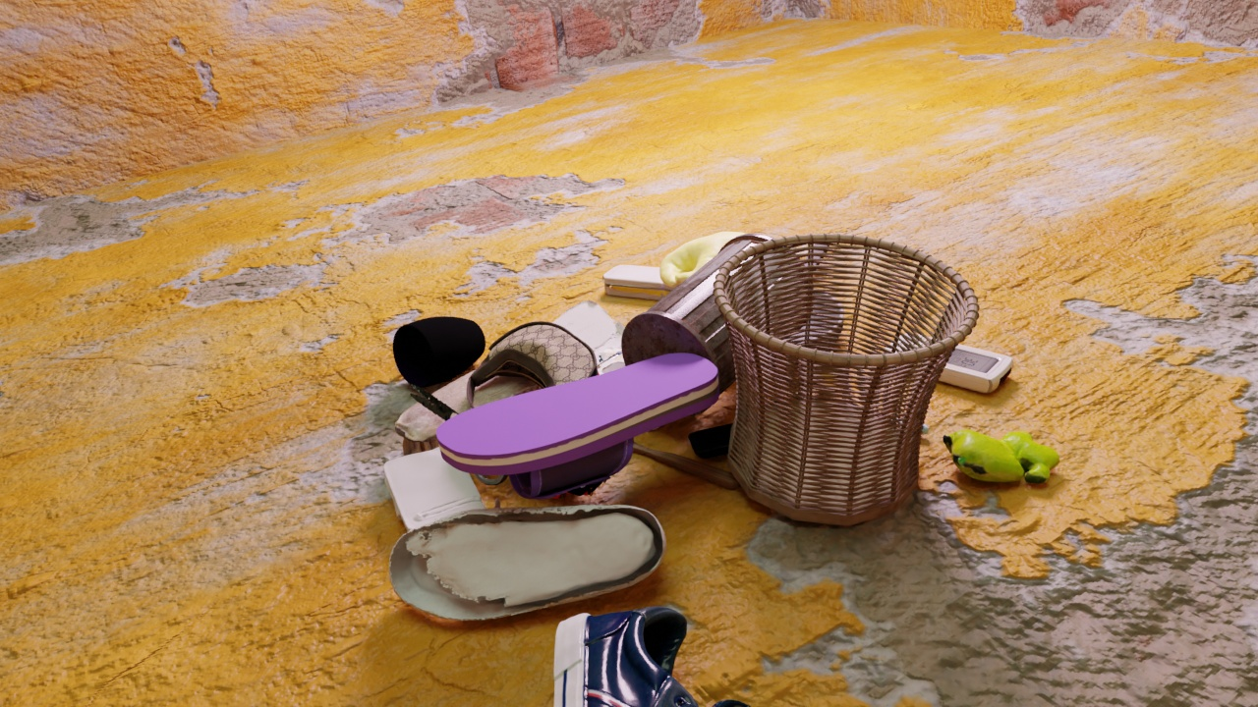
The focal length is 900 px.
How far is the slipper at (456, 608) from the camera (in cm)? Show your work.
Edges: (389, 575), (665, 544)
Real span across the line of sight ≈ 24.5 cm
Span in the image = √((665 − 389)² + (575 − 544)²) = 278 px
Depth = focal length × real span ÷ span in the image = 900 × 24.5 ÷ 278 = 79.3 cm
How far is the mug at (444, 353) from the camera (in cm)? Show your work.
Edges: (392, 348), (484, 348)
Real span across the line of sight ≈ 12.0 cm
Span in the image = 484 − 392 = 92 px
Depth = focal length × real span ÷ span in the image = 900 × 12.0 ÷ 92 = 117.4 cm
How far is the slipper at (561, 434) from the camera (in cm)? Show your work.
Edges: (443, 459), (718, 384)
Real span across the line of sight ≈ 26.4 cm
Span in the image = √((718 − 443)² + (459 − 384)²) = 285 px
Depth = focal length × real span ÷ span in the image = 900 × 26.4 ÷ 285 = 83.4 cm
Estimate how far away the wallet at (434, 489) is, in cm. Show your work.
Edges: (393, 499), (471, 476)
Real span across the line of sight ≈ 8.3 cm
Span in the image = √((471 − 393)² + (499 − 476)²) = 81 px
Depth = focal length × real span ÷ span in the image = 900 × 8.3 ÷ 81 = 92.2 cm
